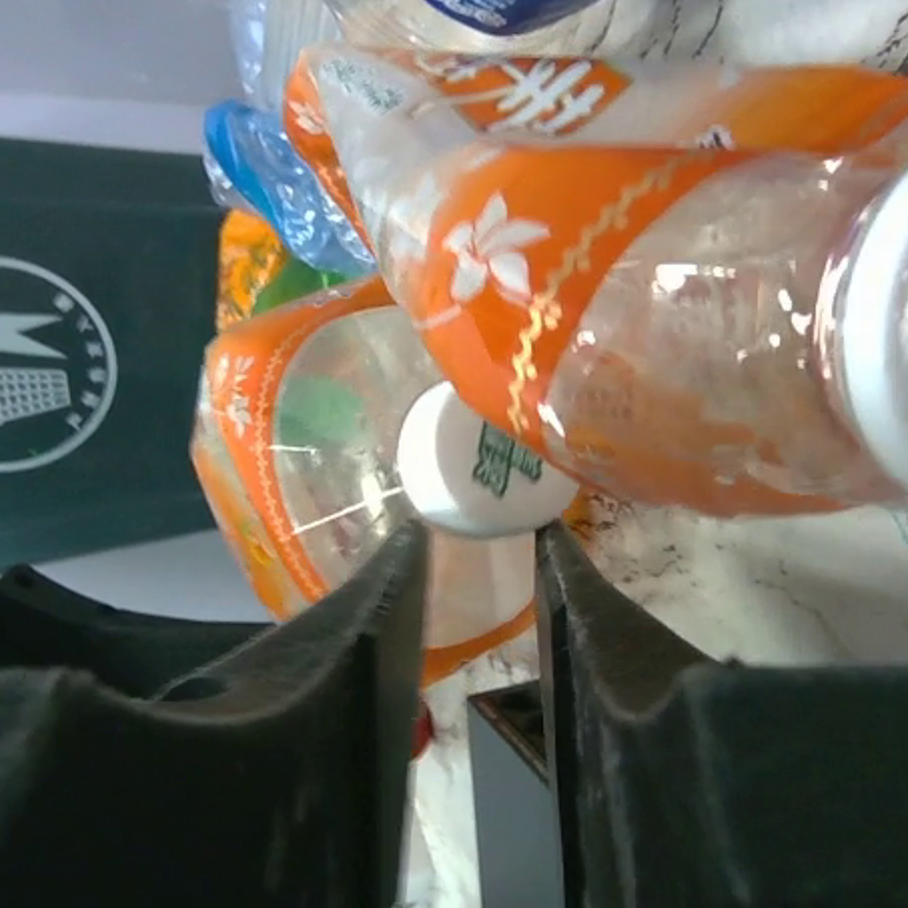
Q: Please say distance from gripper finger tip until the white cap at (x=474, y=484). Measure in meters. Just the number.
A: 0.020
